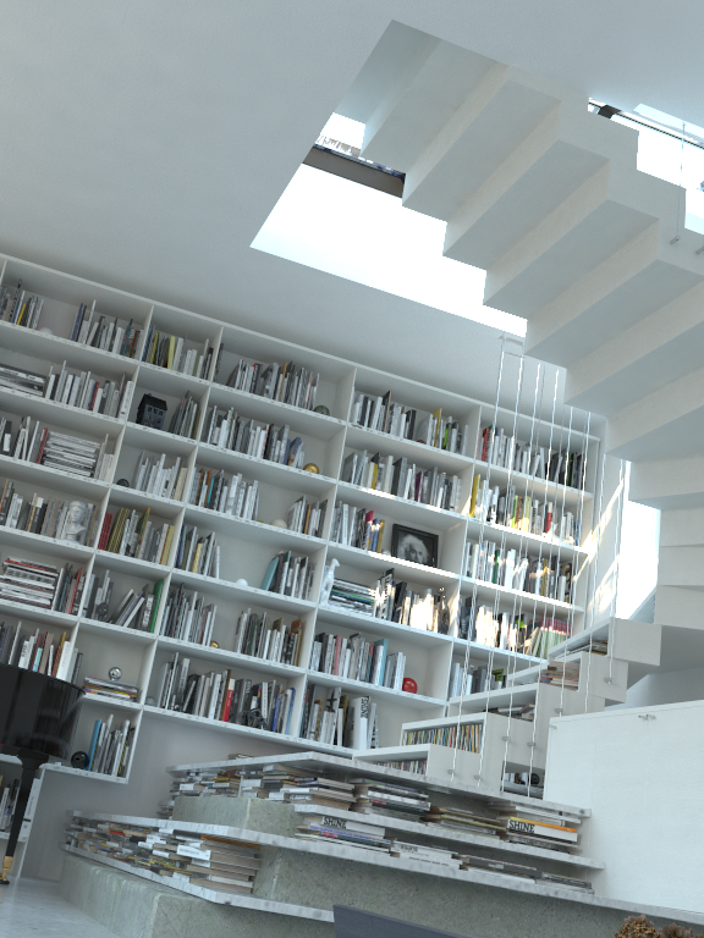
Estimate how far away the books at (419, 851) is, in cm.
375.9
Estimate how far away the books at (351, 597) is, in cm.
627.4
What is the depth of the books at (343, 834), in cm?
367.8
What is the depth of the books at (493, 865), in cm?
381.6
